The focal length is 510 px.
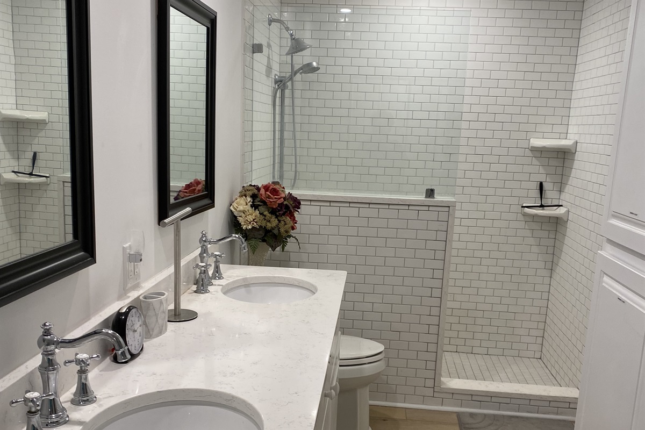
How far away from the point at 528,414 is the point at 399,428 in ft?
2.76

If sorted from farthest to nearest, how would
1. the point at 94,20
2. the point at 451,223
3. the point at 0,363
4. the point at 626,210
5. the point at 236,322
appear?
the point at 451,223 → the point at 626,210 → the point at 236,322 → the point at 94,20 → the point at 0,363

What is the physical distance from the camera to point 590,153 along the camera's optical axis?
3.19 m

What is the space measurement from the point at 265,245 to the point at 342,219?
55 centimetres

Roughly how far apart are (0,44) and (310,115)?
212cm

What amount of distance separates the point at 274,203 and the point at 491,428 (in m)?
1.82

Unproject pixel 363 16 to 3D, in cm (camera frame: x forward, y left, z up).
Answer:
(291, -23, 112)

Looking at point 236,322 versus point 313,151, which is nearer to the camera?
point 236,322

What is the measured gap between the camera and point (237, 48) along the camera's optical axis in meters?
2.59

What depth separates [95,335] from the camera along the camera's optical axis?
1.07 meters

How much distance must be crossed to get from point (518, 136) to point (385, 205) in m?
1.36

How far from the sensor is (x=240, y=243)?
2.05 metres

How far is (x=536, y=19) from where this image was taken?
3521 millimetres

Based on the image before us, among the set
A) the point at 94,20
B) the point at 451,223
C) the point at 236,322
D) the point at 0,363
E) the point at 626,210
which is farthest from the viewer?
the point at 451,223

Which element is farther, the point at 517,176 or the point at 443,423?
the point at 517,176

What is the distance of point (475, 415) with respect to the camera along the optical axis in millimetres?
3105

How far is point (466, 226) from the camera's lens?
12.5ft

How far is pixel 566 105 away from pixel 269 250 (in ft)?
7.70

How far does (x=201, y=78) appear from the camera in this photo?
6.77 feet

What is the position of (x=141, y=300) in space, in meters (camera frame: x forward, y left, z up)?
(1.50, 0.53, -0.25)

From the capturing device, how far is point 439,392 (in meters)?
3.12

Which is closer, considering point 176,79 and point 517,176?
point 176,79

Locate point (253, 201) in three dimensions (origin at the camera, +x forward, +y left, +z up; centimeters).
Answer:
(261, 35, 7)
